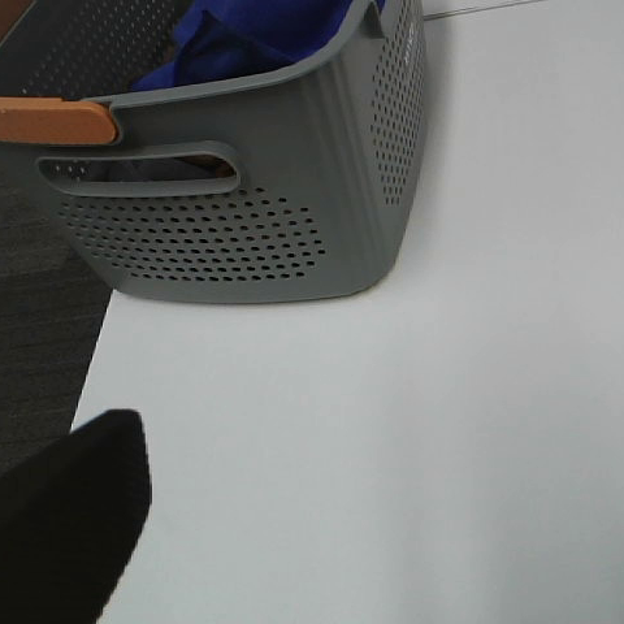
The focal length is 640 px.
What left-right shift would put the TCP in line with the royal-blue towel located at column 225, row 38? Use metres.
left: 0.123
wrist view, fingers at the grey perforated basket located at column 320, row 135, up or down?
up
The grey perforated basket, relative to the gripper: left side or right side?
left
